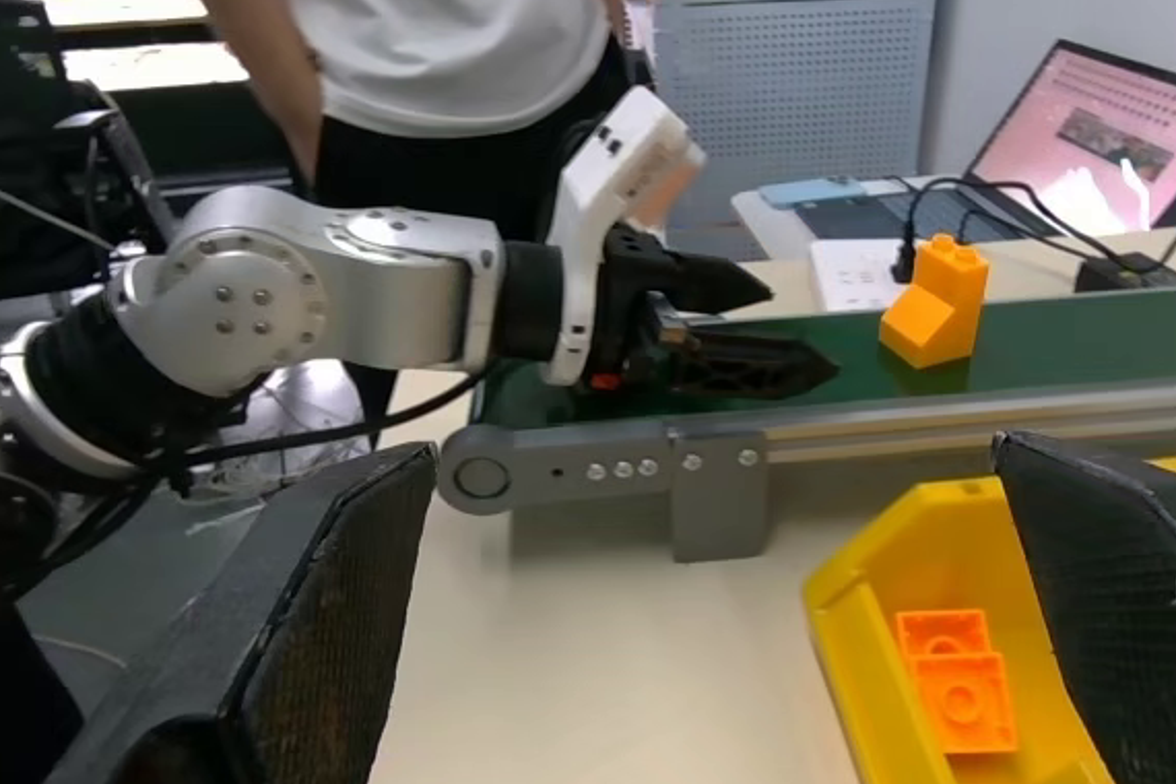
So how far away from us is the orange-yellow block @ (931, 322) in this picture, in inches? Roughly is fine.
~14 in
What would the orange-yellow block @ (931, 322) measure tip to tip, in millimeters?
~54 mm
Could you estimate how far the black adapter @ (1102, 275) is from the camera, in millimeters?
~563 mm
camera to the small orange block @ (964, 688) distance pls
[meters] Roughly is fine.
~0.27 m
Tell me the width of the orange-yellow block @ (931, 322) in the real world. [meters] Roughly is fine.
~0.03 m
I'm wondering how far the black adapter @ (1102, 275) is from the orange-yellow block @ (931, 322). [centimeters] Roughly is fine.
~29 cm
